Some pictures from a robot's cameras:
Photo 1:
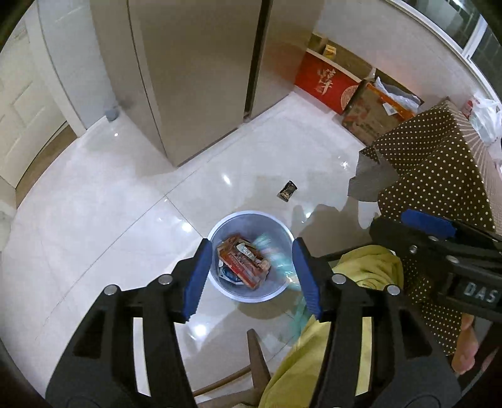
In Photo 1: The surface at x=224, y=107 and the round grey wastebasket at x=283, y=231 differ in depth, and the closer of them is the round grey wastebasket at x=283, y=231.
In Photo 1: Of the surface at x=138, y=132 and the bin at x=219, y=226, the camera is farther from the surface at x=138, y=132.
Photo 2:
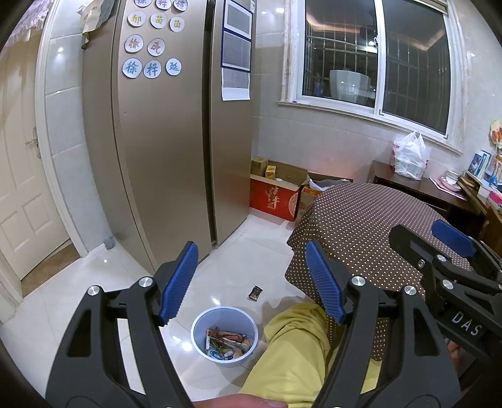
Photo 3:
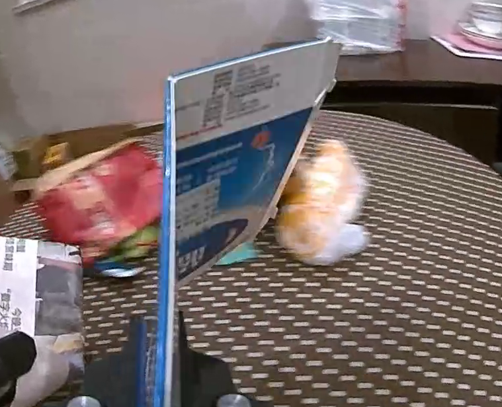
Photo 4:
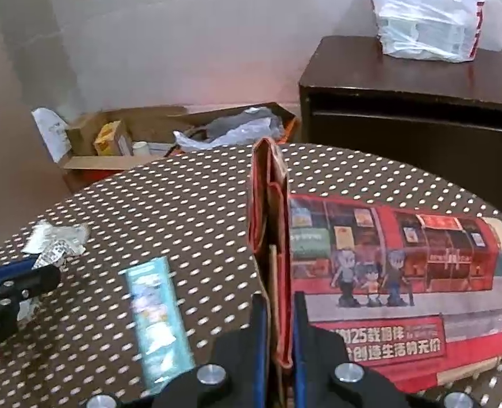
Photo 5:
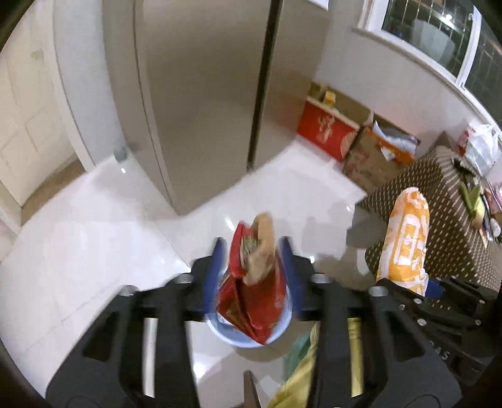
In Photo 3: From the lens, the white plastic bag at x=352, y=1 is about 0.914 meters away.
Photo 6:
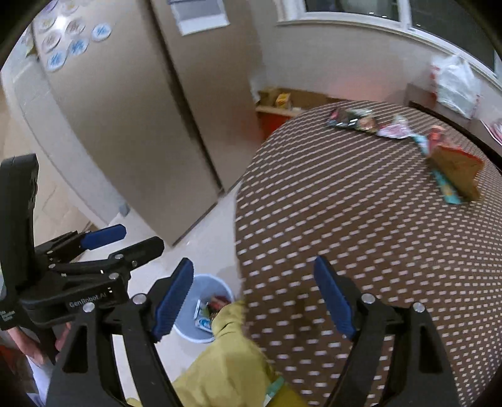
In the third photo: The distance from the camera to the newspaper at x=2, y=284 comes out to 0.205 meters.
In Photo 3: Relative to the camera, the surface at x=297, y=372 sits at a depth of 0.232 meters.
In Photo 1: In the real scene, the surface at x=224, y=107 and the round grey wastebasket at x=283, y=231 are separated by 0.561 meters, point to point.
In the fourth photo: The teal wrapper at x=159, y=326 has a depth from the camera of 0.208 meters.
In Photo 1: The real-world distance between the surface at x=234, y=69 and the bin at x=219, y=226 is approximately 0.569 meters.
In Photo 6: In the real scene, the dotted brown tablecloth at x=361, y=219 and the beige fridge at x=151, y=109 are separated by 0.781 meters, point to point.
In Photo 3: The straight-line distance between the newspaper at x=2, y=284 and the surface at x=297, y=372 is 0.187 meters.
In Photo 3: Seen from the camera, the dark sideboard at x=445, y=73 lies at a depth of 0.843 meters.
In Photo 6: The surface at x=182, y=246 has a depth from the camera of 1.026 meters.
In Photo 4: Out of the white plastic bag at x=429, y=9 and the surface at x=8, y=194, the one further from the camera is the surface at x=8, y=194.
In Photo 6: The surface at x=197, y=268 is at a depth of 0.929 meters.
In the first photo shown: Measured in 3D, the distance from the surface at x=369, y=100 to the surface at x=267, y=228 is 0.953 meters.
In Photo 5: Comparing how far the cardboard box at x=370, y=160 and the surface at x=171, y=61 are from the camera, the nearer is the surface at x=171, y=61.
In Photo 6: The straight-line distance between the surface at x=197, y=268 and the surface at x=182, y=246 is 0.176 meters.
